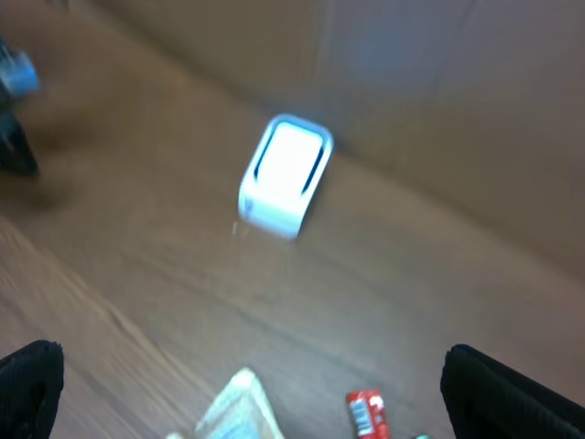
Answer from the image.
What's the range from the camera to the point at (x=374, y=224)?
55.4 centimetres

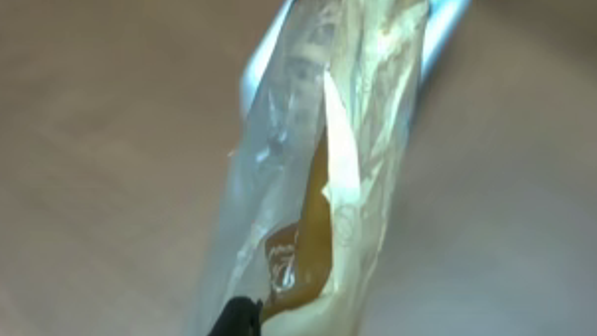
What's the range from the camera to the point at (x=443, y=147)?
41.5 centimetres

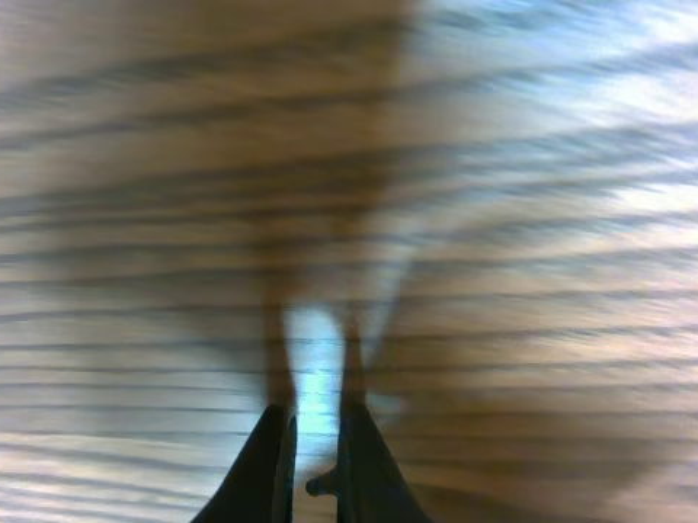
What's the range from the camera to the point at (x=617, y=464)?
10.5 centimetres

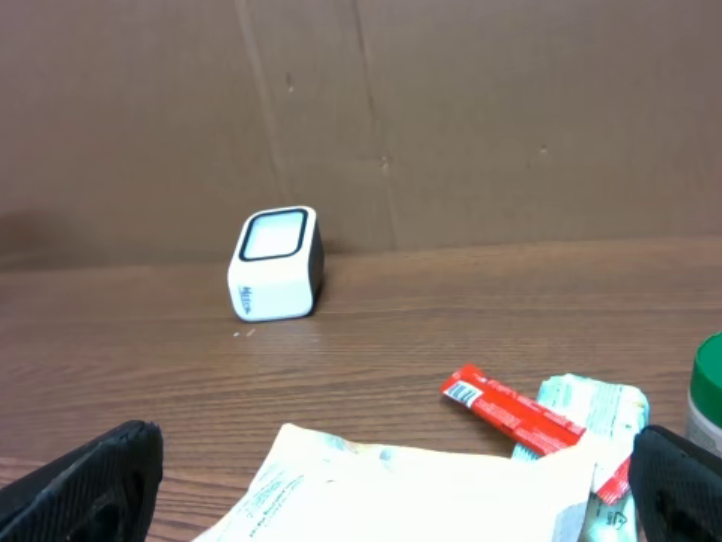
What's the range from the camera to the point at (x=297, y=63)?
59.4 centimetres

